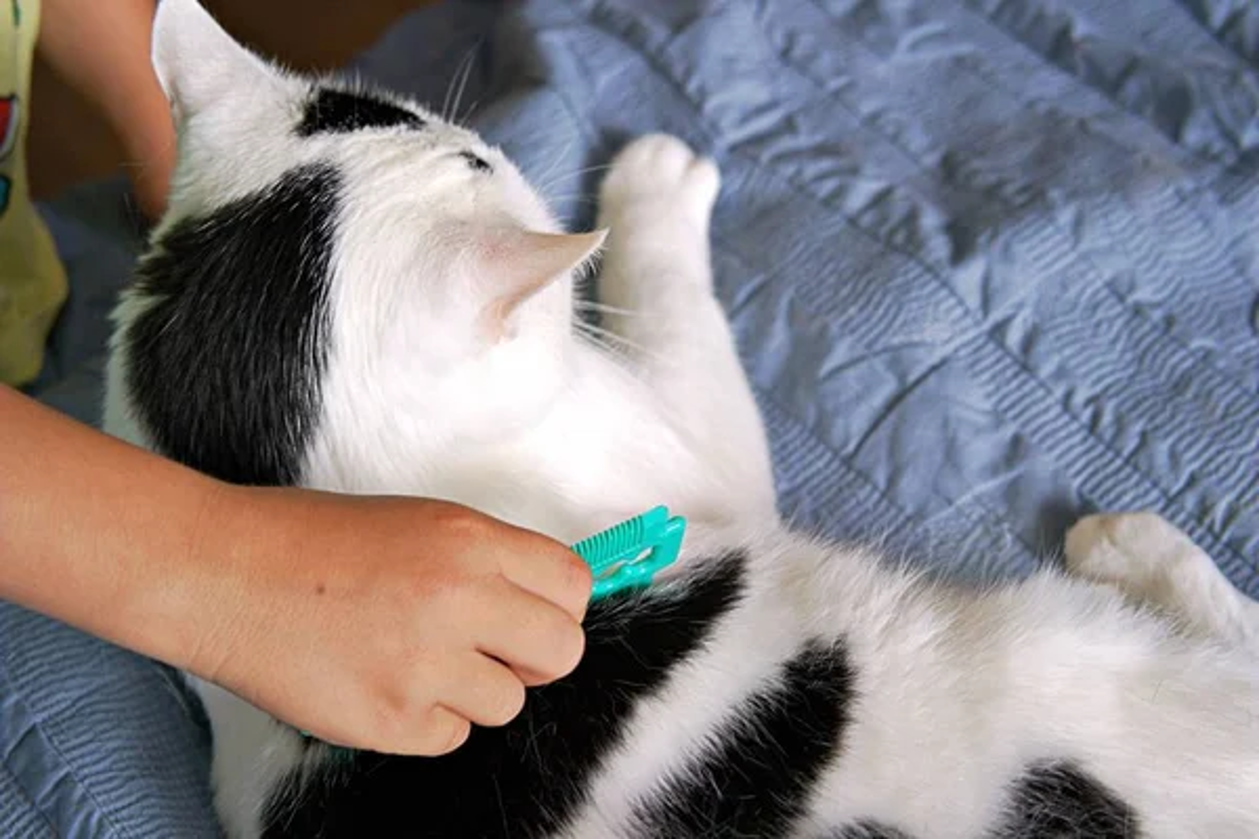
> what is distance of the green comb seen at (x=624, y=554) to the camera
It's about 18.1 inches away.
